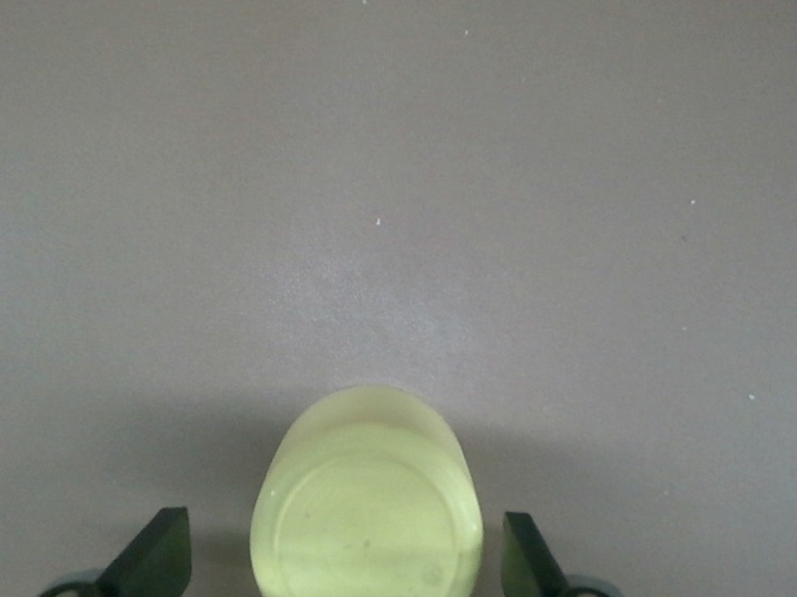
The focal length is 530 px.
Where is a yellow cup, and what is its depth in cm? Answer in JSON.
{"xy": [369, 528], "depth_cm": 12.6}
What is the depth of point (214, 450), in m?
0.207
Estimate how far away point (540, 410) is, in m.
0.210
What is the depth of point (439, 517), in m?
0.127
